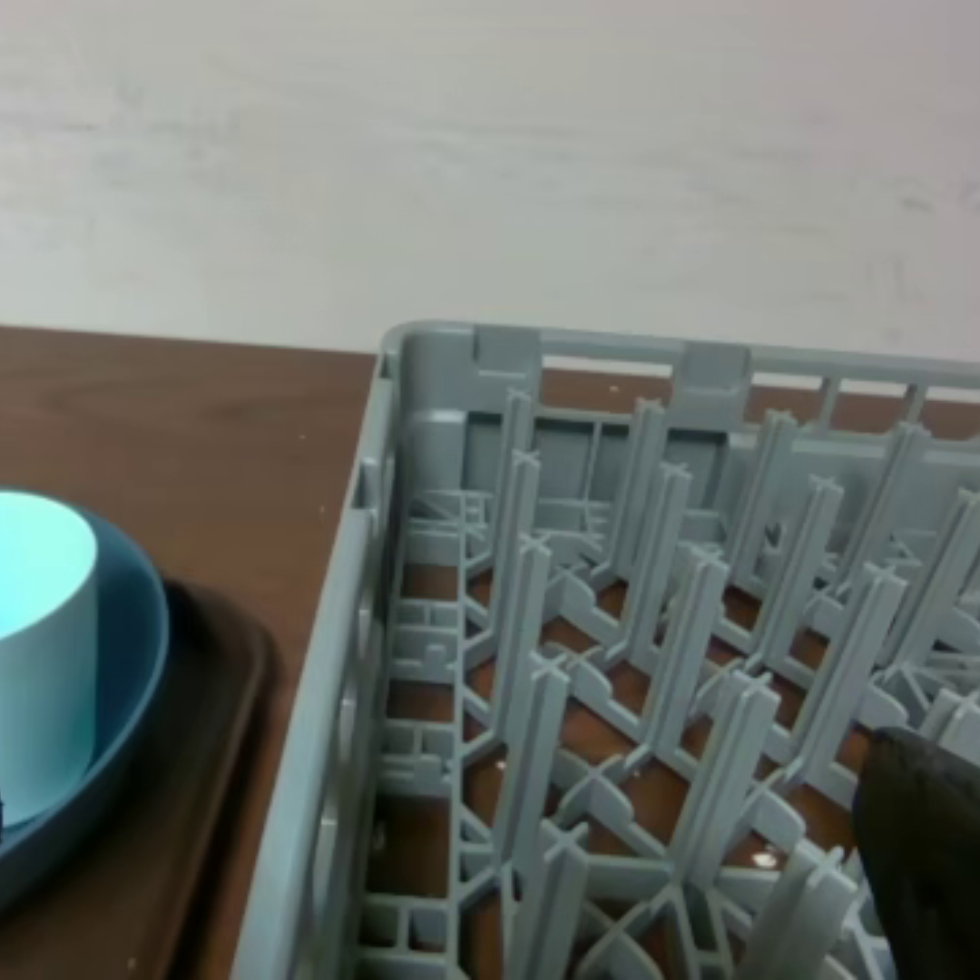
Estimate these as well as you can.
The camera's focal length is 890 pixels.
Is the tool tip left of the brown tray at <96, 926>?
No
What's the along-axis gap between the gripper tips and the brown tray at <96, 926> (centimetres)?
10.0 cm more.
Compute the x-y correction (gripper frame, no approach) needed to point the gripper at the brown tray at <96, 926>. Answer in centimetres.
Move 8.7 cm to the left and 14.3 cm down.
